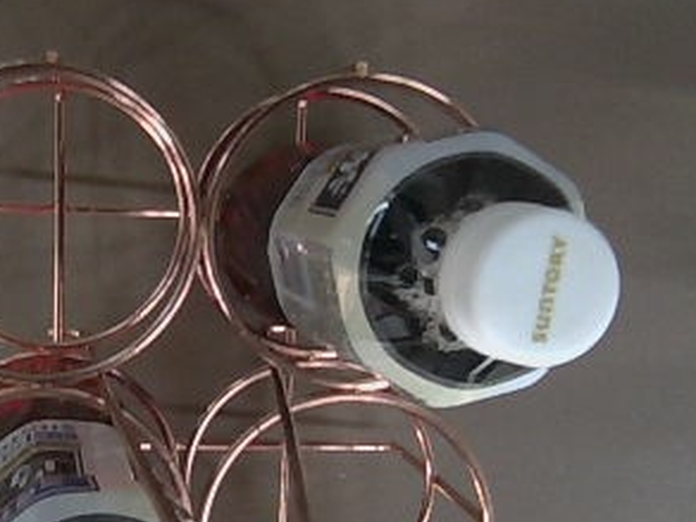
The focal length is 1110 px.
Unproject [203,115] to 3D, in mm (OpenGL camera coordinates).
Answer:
(-54, 55, -417)

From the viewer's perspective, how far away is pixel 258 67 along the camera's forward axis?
1.368 ft

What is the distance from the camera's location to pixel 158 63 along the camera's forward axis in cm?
41.3

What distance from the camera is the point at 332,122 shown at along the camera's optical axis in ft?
1.387

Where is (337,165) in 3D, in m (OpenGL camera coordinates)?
(-0.003, 0.027, -0.315)

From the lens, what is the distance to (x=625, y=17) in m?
0.426

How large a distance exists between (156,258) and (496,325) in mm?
215

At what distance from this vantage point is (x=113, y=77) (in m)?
0.412

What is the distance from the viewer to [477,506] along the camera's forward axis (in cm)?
44.6

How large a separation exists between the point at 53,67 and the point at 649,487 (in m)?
0.282

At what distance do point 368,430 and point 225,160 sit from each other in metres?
0.120

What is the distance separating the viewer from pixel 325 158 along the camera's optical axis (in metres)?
0.339

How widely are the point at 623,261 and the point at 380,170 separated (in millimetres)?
191

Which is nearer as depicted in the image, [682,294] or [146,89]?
[146,89]

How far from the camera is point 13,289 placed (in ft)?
1.378

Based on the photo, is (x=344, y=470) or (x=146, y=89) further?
(x=344, y=470)

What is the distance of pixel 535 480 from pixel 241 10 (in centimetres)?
21.5

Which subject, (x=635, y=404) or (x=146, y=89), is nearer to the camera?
(x=146, y=89)

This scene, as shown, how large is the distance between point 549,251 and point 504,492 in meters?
0.232

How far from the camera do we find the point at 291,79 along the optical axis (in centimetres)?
41.9

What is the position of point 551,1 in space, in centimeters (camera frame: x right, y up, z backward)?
(7.3, 9.4, -42.3)
